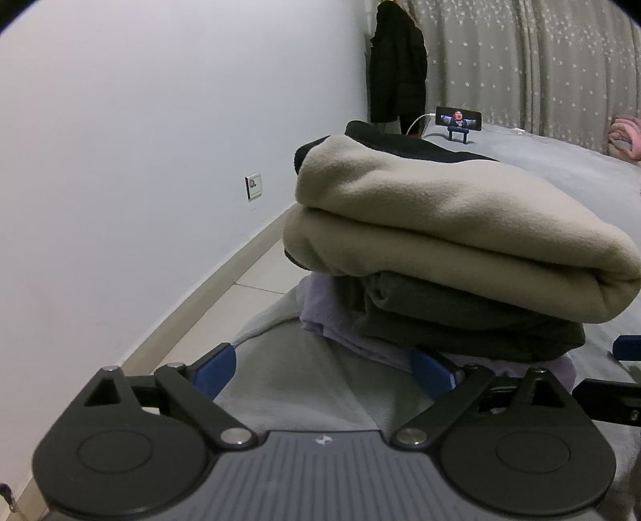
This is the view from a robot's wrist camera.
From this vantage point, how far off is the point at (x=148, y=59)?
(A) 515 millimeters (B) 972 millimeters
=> (A)
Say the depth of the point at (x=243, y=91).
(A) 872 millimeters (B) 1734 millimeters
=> (A)
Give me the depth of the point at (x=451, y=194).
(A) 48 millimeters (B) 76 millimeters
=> (B)
